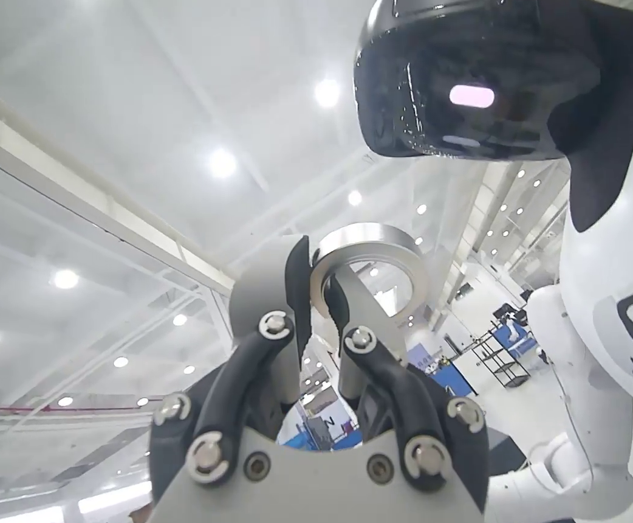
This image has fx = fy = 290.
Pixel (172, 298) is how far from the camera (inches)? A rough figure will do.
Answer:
228 in.
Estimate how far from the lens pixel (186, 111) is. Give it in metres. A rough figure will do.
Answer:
3.74 m, roughly.
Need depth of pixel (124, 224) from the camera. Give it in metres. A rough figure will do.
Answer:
It's roughly 3.96 m from the lens.
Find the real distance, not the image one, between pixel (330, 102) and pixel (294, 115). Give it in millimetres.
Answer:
approx 604 mm
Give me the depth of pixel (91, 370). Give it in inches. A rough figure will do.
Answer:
Roughly 217 in.
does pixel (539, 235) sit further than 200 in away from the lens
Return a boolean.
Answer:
True
